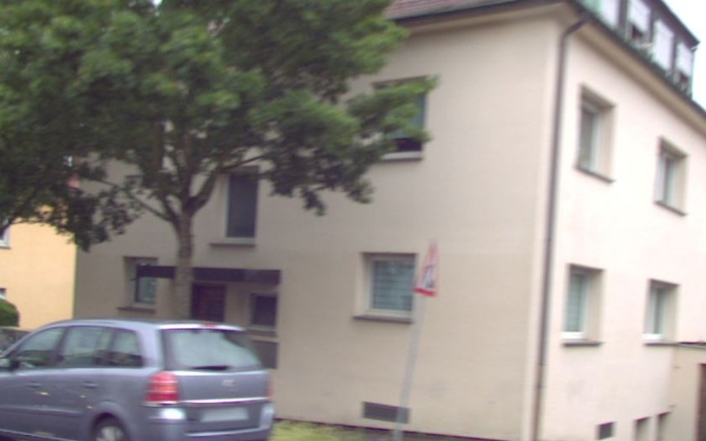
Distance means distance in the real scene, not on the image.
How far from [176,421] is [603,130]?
1056 cm

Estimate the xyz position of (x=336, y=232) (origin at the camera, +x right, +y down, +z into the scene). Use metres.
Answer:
(-0.28, 0.22, 15.02)

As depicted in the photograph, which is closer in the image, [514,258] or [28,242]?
[514,258]

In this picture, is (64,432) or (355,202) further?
(355,202)

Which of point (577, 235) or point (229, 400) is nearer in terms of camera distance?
point (229, 400)

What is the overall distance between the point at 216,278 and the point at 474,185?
5.00 meters

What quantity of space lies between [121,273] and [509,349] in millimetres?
9370

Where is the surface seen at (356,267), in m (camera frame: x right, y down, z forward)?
(0.06, 0.80, 14.69)

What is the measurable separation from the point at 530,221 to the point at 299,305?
4.62m

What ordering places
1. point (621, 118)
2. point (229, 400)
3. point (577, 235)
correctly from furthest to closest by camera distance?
point (621, 118) > point (577, 235) > point (229, 400)

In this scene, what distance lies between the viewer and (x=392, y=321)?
14.1m

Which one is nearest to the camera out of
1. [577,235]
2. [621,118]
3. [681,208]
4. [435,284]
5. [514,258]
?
[435,284]

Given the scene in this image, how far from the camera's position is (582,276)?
15.5 meters

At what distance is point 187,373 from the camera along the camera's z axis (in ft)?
26.3

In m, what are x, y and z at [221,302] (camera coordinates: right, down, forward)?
(-2.64, 1.61, 16.90)

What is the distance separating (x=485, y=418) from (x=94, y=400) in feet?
22.0

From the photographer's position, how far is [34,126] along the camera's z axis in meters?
11.1

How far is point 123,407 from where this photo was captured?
26.3ft

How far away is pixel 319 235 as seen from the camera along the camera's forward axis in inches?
600

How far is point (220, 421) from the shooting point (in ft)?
26.9

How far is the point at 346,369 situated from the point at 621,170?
6268 mm

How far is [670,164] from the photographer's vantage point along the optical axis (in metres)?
19.8

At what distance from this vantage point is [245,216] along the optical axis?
657 inches
